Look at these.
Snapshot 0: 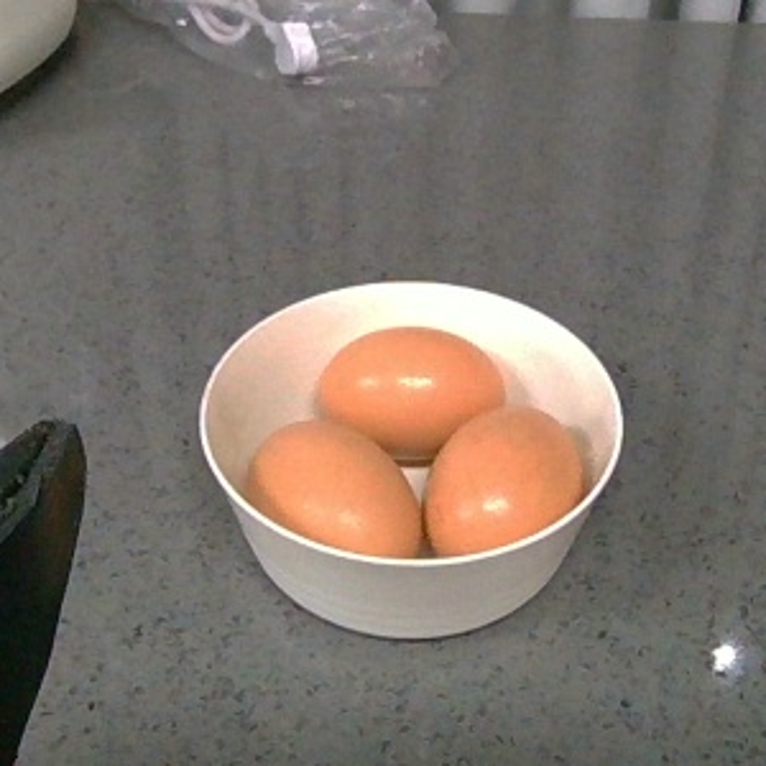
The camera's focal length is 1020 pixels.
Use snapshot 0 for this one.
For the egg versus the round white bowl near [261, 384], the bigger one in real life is the round white bowl.
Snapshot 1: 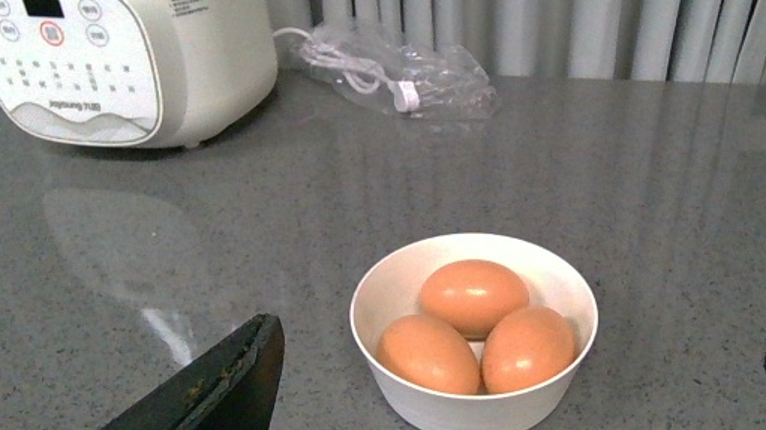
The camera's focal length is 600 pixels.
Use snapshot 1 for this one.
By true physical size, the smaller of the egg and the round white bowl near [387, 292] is the egg.
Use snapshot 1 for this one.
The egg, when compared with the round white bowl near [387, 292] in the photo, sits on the right.
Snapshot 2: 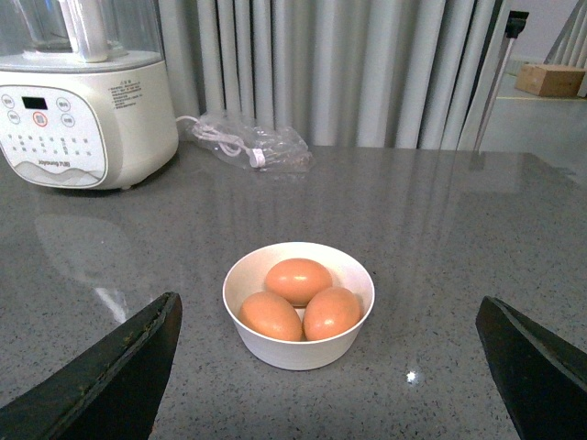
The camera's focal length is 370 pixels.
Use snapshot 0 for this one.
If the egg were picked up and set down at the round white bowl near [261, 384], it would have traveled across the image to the left.
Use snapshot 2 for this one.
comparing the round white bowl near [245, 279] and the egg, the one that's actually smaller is the egg.
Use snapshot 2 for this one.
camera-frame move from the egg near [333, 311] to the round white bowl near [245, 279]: 7.1 cm to the left, 1.6 cm up and 5.0 cm forward
